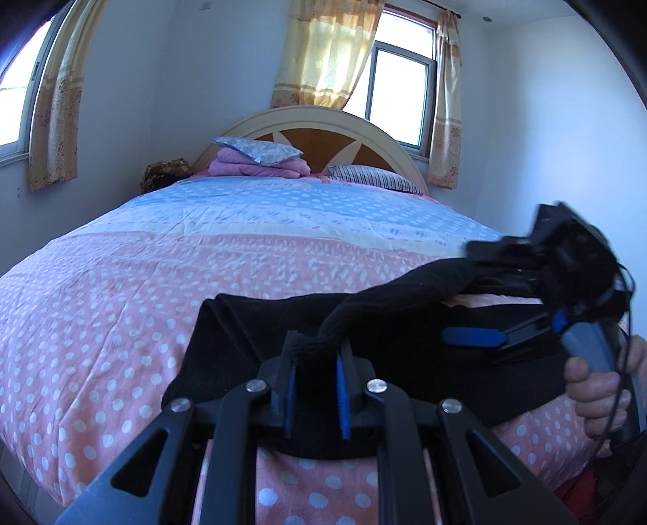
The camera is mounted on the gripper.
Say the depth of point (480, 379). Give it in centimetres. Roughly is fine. About 15 centimetres.
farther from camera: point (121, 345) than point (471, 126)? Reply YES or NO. NO.
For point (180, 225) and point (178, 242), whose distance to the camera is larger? Point (180, 225).
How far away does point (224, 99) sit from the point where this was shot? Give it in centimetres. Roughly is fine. About 140 centimetres.
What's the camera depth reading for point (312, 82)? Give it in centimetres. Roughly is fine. About 142 centimetres.
